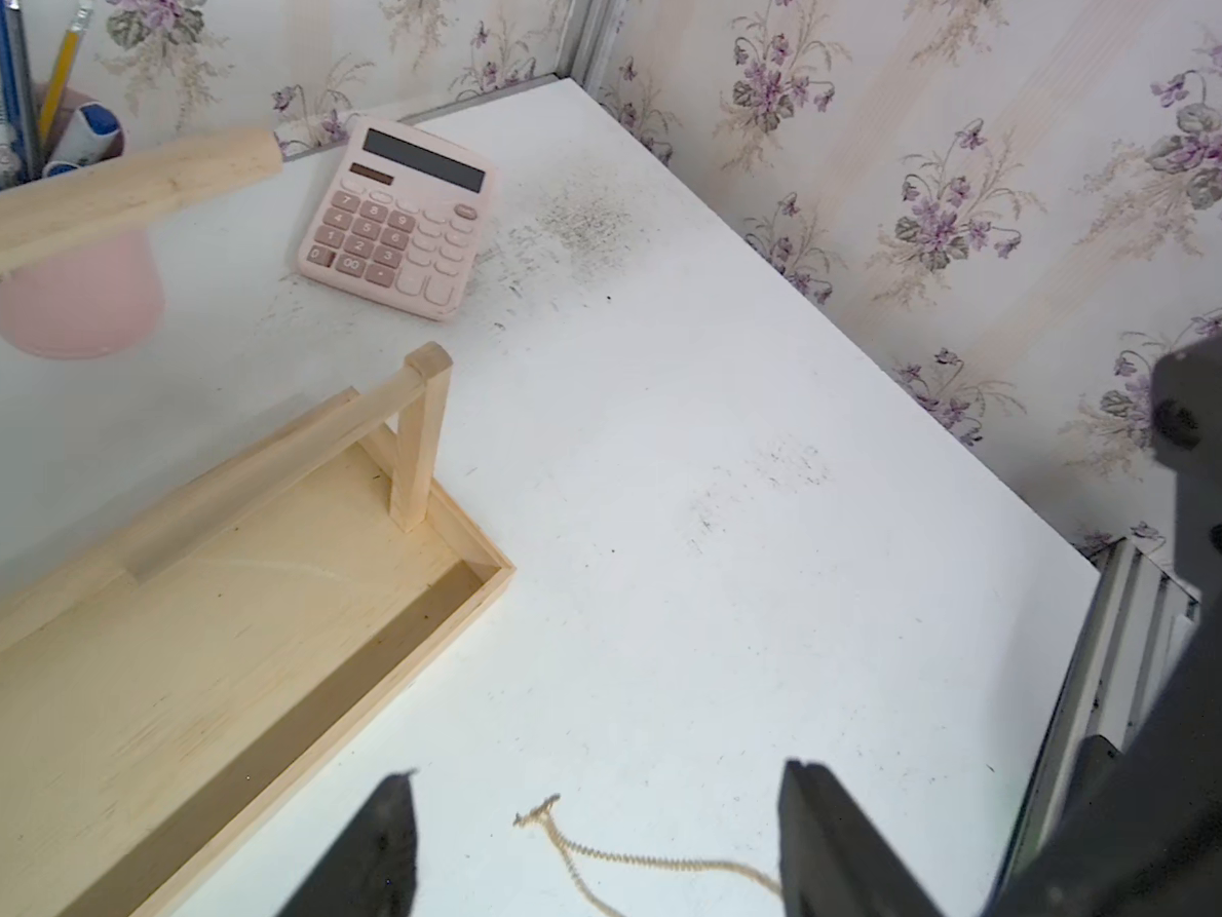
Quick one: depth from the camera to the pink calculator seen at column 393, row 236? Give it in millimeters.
Approximately 531mm.

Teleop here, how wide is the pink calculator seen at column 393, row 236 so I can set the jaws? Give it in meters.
Approximately 0.120m.

